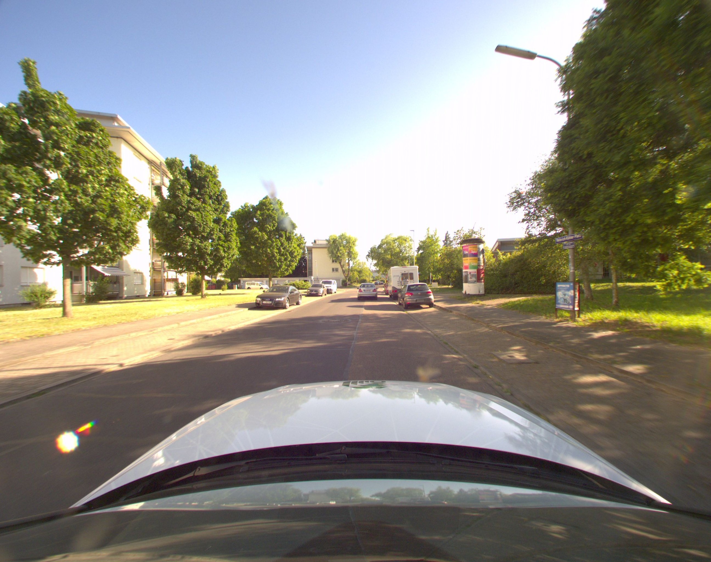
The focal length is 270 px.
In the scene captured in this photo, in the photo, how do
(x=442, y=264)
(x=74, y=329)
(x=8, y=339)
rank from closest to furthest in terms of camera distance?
(x=8, y=339) → (x=74, y=329) → (x=442, y=264)

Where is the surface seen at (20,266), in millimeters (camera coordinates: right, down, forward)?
(-25191, -931, 19723)

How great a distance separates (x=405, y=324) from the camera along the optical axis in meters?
9.87

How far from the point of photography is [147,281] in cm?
3362

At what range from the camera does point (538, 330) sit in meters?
7.24

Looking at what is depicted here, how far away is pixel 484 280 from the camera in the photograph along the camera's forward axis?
2242 centimetres

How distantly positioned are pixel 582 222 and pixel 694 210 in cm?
312

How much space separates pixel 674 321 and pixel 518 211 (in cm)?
934

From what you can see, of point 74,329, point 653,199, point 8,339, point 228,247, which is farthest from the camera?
point 228,247

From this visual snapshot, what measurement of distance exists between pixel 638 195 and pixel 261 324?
448 inches

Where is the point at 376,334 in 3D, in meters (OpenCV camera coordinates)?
(0.48, 1.61, 7.93)

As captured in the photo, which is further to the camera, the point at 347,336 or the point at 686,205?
the point at 347,336

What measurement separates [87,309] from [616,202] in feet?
71.1

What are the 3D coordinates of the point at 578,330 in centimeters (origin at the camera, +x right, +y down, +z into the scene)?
(572, 133, 699)

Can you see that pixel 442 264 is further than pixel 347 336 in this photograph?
Yes

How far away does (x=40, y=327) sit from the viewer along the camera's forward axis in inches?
325

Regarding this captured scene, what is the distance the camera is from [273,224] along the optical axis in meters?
29.5

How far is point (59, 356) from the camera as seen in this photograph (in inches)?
231

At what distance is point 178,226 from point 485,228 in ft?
134

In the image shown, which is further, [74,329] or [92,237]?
[92,237]

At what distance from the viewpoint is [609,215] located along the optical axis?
19.6ft

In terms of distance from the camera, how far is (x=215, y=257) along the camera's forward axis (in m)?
20.8

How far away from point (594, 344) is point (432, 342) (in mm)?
3294
